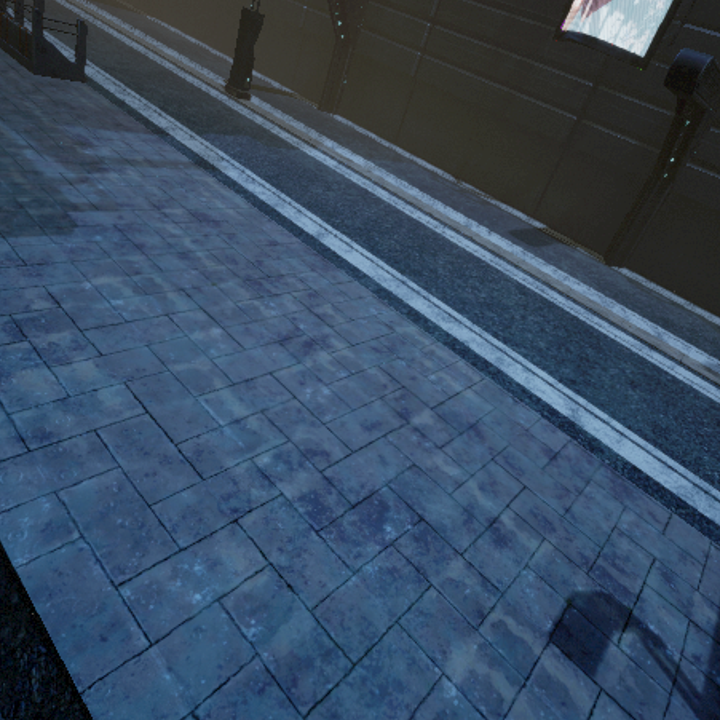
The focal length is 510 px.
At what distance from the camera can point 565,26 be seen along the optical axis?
42.9 feet

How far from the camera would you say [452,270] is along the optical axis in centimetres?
930

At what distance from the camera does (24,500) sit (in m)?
3.55

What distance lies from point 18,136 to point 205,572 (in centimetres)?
803

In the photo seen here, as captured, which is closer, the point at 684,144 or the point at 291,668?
the point at 291,668

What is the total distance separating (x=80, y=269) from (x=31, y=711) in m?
4.20

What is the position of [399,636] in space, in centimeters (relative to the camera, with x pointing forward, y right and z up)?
(352, 28, -179)

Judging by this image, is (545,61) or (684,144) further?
(545,61)

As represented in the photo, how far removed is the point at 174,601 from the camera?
130 inches

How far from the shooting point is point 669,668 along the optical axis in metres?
3.89

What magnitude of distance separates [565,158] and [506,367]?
10271 millimetres

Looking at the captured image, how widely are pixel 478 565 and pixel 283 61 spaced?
72.5ft

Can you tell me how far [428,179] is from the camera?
49.3 feet

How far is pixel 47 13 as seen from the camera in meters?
17.2

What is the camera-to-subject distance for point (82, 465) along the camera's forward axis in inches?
152

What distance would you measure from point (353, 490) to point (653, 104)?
44.5 feet

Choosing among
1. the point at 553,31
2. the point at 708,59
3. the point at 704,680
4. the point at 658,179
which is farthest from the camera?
the point at 553,31

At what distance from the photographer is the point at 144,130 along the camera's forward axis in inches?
408

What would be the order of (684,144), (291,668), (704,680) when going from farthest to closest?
(684,144) → (704,680) → (291,668)

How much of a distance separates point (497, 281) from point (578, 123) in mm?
7451

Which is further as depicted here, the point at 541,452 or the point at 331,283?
the point at 331,283

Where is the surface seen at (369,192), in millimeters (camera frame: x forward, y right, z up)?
(11834, 262, 4008)

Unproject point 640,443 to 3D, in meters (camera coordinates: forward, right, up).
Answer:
(6.37, 3.61, -1.04)
